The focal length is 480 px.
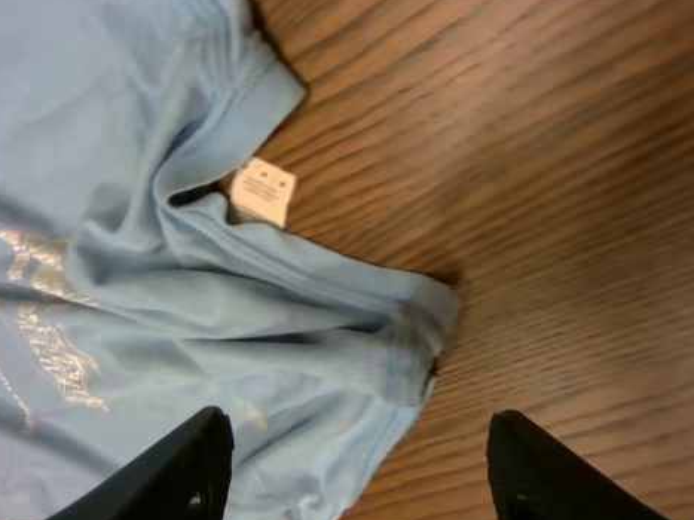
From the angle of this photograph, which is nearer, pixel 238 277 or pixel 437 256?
pixel 437 256

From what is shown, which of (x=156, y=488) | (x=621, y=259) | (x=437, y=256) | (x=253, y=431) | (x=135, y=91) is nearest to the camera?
(x=156, y=488)

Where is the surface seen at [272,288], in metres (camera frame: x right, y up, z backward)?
(-0.032, -0.013, -0.212)

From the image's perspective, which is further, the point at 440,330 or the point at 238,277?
the point at 238,277

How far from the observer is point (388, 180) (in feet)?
0.57

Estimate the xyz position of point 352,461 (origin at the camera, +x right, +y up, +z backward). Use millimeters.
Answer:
(3, -96, -230)

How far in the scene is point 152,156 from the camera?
0.21 m

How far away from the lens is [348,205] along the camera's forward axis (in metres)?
0.18

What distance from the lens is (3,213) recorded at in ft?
0.88

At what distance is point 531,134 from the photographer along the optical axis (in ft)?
0.49

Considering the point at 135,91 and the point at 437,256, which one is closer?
the point at 437,256

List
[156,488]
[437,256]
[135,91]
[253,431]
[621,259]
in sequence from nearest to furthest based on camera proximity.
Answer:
[156,488] → [621,259] → [437,256] → [135,91] → [253,431]

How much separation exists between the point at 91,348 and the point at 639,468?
281 mm

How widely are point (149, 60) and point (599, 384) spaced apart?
0.21 metres

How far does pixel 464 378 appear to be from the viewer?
19.1 cm

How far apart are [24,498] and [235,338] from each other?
12.46 inches

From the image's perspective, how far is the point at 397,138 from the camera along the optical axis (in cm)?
16.6

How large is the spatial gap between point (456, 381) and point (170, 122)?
158 millimetres

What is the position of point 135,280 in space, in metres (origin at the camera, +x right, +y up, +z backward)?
(-0.102, -0.010, -0.234)

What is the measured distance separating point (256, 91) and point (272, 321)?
0.10m

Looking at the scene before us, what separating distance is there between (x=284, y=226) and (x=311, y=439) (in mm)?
108

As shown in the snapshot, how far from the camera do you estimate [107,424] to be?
1.011 ft

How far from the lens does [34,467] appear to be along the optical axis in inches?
14.61
